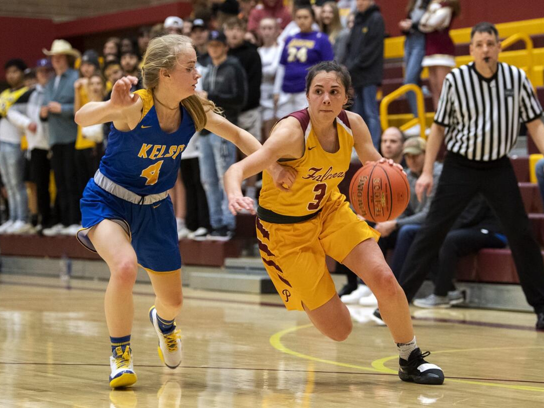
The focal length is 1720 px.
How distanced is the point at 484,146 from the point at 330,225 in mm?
3638

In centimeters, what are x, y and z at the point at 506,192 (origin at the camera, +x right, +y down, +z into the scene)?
(163, -8, 1194)

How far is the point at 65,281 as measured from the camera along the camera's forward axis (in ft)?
71.7

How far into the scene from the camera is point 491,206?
478 inches

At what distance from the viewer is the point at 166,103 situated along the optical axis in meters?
8.26

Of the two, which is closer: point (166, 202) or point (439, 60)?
point (166, 202)

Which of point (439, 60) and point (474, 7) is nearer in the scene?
point (439, 60)

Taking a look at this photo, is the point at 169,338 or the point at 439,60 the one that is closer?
the point at 169,338

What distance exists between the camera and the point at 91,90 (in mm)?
20006

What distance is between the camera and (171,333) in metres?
8.87

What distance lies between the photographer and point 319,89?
26.9 ft

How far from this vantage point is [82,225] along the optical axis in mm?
8095

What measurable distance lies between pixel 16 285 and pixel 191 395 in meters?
12.9

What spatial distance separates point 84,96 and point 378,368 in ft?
40.5

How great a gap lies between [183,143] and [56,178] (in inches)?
550

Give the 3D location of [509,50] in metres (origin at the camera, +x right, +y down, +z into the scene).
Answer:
(3.14, -2.03, 22.64)

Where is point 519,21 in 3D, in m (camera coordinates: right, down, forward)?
(3.41, -2.51, 23.60)

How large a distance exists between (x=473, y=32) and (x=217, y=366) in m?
4.01

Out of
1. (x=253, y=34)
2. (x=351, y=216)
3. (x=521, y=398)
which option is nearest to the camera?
(x=521, y=398)

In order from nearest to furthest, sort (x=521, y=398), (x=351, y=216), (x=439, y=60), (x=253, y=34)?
1. (x=521, y=398)
2. (x=351, y=216)
3. (x=439, y=60)
4. (x=253, y=34)

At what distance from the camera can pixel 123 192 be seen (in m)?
8.31

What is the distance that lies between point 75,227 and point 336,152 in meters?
14.0

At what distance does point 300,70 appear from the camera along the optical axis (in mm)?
18436
